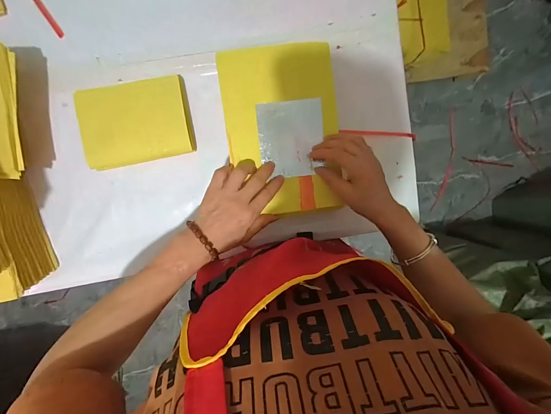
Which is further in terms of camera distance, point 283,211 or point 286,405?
point 283,211

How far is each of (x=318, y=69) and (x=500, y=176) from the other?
1.550 metres

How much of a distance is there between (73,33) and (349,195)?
1.565 feet

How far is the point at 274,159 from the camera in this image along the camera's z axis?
0.378 m

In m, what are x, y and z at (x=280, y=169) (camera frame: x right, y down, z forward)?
(0.006, -0.053, 0.379)

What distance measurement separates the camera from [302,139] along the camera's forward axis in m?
0.374

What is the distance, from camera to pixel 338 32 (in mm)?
424

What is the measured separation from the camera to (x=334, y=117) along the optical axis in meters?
0.370

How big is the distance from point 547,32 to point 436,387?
2.027 meters

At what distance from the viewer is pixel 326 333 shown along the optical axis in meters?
0.183

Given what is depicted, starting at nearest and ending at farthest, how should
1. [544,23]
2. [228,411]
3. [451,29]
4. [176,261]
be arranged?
[228,411], [176,261], [451,29], [544,23]

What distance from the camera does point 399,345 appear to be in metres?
0.171

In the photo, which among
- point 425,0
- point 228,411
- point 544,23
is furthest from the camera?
point 544,23

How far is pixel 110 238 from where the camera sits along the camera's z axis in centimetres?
43.1

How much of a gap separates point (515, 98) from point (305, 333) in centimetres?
179.5

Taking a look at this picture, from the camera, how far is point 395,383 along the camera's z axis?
6.00 inches

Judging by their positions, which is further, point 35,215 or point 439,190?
point 439,190

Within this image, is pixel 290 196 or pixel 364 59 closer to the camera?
pixel 290 196

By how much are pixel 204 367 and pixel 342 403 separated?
0.086 metres

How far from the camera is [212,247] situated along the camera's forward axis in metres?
0.326

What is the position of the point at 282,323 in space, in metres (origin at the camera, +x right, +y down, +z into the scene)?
(0.005, 0.084, 0.194)

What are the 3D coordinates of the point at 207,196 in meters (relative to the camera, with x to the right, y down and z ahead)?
(-0.086, -0.014, 0.339)

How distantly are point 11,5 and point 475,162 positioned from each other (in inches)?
68.77
